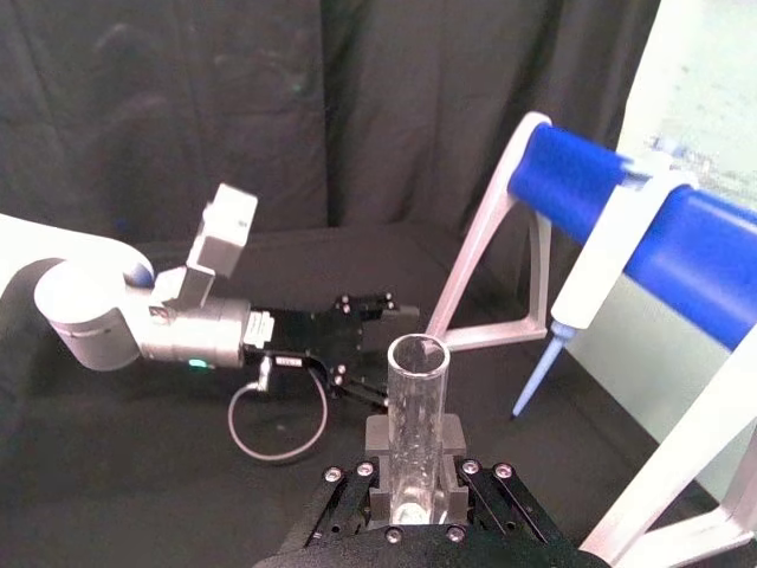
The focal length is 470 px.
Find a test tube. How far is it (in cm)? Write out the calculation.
Location: (419, 357)
Endpoints: (389, 428), (440, 428)
Size in pixels = 440 - 389 = 51 px
Actual size ~ 1.5 cm
Depth = focal length * actual size / size in pixels = 470 * 1.5 / 51 = 13.8 cm
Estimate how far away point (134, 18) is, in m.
0.58
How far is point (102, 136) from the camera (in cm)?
64.3
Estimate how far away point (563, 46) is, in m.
0.70
